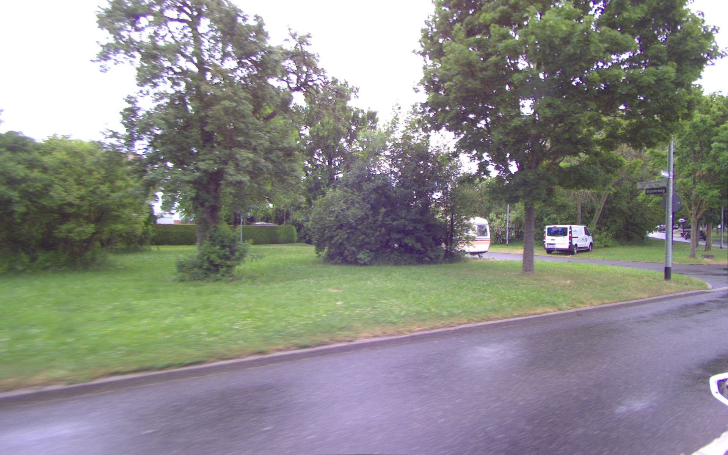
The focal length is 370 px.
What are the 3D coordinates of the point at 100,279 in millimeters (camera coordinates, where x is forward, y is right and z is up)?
(9970, -7120, -1261)

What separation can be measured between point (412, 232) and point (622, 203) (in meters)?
27.7

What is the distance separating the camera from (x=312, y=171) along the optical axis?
130ft

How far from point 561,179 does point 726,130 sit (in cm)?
1471

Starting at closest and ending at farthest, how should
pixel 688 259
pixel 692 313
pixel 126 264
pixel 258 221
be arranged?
pixel 692 313 < pixel 126 264 < pixel 688 259 < pixel 258 221

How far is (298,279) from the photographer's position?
29.8ft

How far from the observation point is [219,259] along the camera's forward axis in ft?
35.2

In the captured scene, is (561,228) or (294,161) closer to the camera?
(294,161)

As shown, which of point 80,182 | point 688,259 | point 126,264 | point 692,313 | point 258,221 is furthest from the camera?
point 258,221

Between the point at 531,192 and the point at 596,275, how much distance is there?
3.41 m

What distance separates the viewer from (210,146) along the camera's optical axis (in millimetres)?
10077

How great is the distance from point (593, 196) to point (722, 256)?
40.7 feet

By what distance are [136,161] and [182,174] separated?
2.03m

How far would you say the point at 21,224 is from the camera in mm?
15115

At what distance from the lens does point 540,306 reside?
699 cm

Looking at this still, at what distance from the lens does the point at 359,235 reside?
15.0 meters

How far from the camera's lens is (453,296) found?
7.06 metres

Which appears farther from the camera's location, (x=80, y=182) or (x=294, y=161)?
(x=80, y=182)

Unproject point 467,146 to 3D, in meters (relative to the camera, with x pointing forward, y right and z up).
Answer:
(10.82, 2.91, 2.32)

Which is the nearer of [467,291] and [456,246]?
[467,291]

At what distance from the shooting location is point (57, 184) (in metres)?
12.4

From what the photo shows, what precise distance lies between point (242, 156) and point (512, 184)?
765 cm

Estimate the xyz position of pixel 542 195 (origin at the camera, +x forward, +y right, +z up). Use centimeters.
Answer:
(1097, 518, 99)
